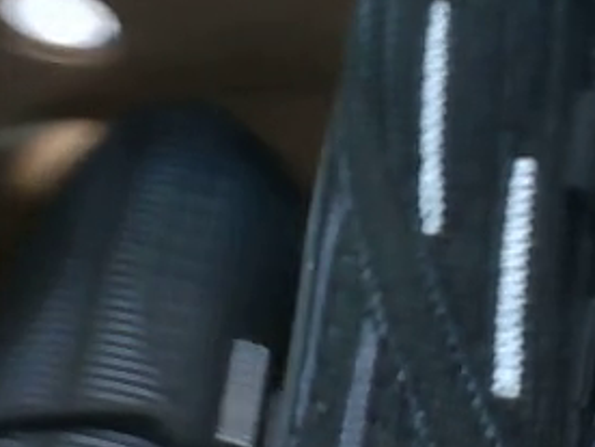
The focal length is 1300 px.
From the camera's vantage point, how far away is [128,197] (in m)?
0.298

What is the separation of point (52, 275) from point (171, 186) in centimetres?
3.4

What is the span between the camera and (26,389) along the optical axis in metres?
0.272

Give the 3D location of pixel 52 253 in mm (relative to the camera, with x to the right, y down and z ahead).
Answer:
(-56, 7, 300)

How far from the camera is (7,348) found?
28.7 cm

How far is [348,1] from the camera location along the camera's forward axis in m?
0.307

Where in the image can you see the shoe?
(565, 201)

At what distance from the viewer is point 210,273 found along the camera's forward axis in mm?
281

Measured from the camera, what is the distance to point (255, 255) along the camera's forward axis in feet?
0.933

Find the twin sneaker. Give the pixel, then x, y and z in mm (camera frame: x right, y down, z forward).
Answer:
(115,394), at (-37, 35, 264)

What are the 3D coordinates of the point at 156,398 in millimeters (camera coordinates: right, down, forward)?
(-28, 35, 261)

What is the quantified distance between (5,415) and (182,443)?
0.040 m

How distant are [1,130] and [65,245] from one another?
0.069 meters

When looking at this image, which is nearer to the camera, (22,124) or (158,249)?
(158,249)

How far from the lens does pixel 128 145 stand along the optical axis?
0.307 meters

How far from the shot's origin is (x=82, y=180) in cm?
30.9

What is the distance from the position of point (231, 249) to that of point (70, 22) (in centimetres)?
7.7
